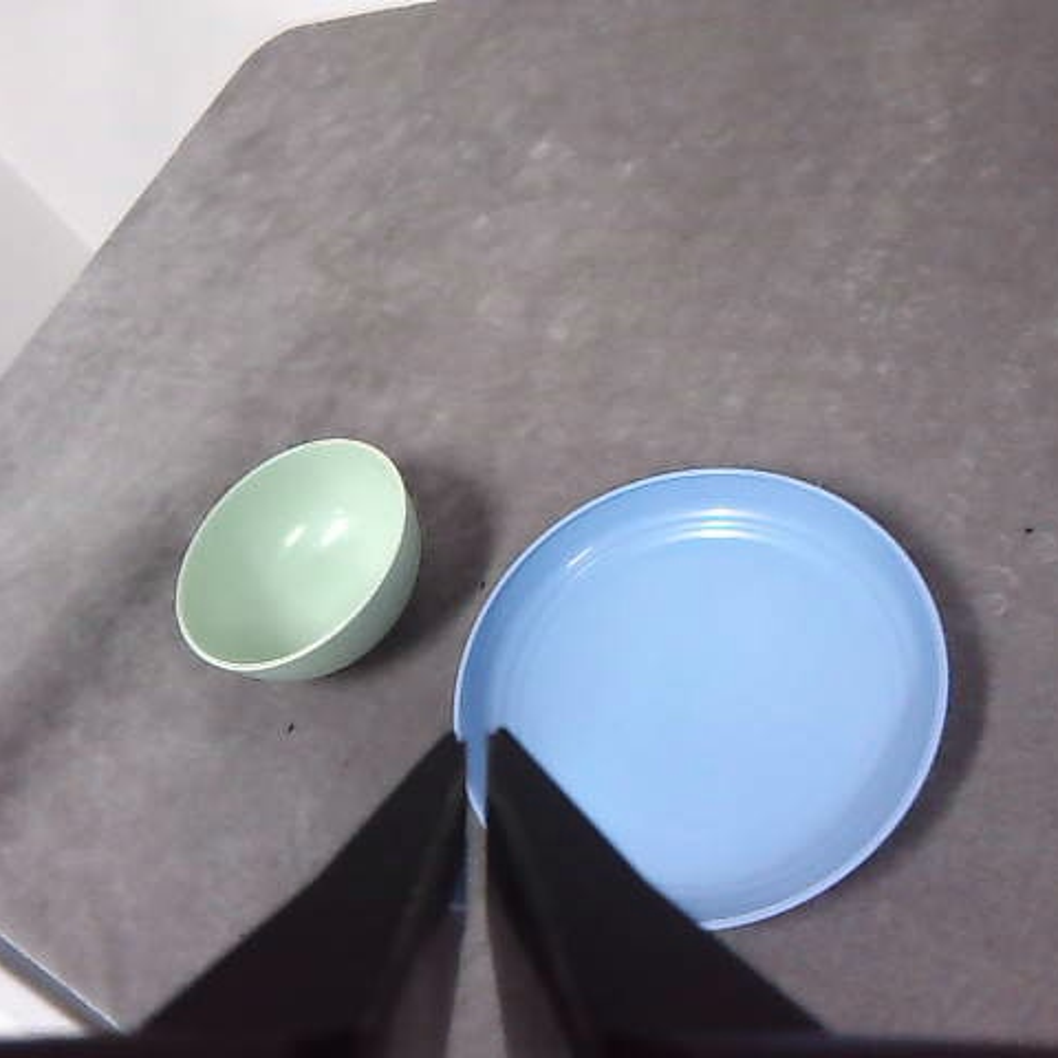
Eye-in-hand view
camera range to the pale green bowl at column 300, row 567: 54.8 cm
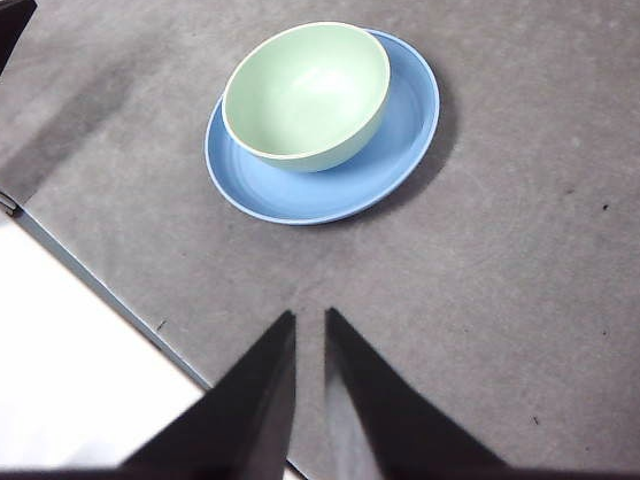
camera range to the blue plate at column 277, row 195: 41.8 cm
